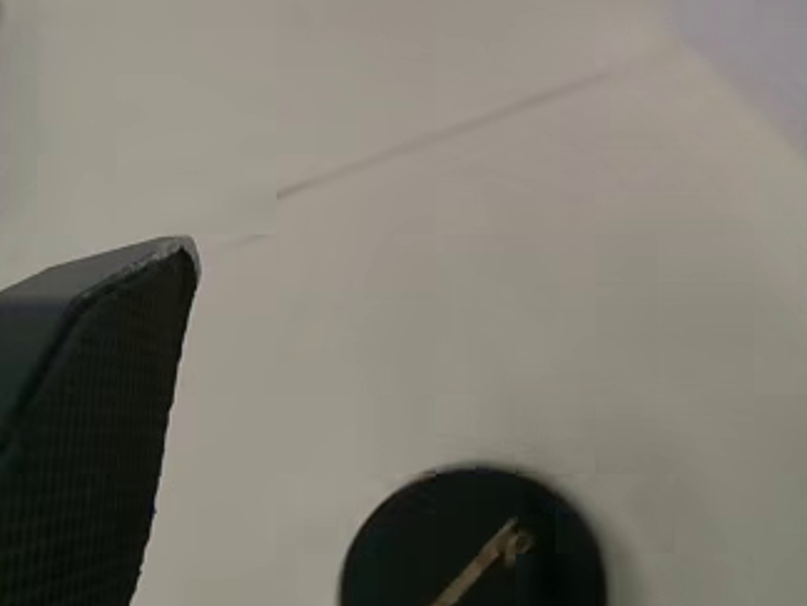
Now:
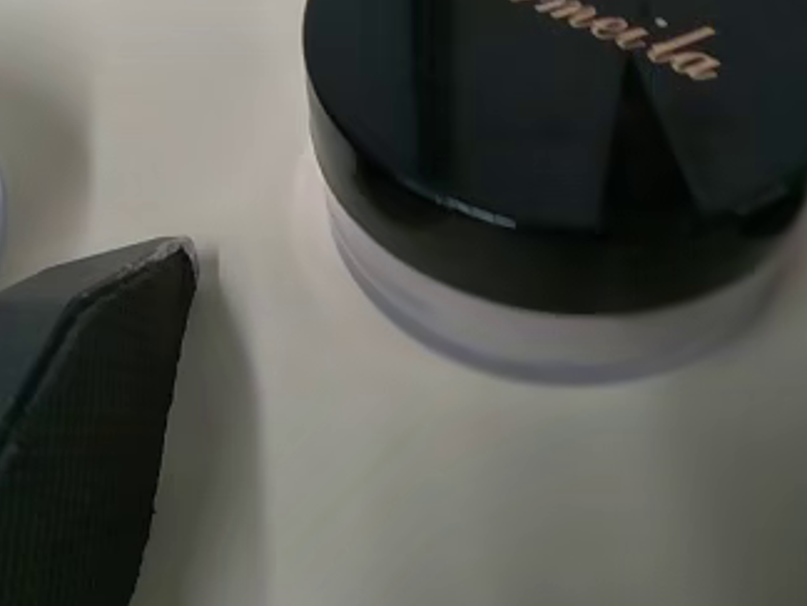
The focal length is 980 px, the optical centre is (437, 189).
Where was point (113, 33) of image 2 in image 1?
[566, 464]
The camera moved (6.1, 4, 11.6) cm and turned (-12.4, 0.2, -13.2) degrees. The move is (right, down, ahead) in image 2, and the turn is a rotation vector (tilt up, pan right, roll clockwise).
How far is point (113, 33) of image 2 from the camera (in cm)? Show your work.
Same point in image 1: (566, 464)
Lens distortion: small
With the camera's turn undone = (566, 464) rotated by (12.4, -0.2, 13.2) degrees = (518, 267)
Shift in x = 518 - 113 = 405 px
Pixels from centre = 518 - 437 = 81 px
Depth = (focal length * move right - pixels from centre * move ahead) / shift = (980 * 6.1 - 81 * 11.6) / 405 = (5978 - 939.6) / 405 = 5038.4 / 405 = 12.4 cm
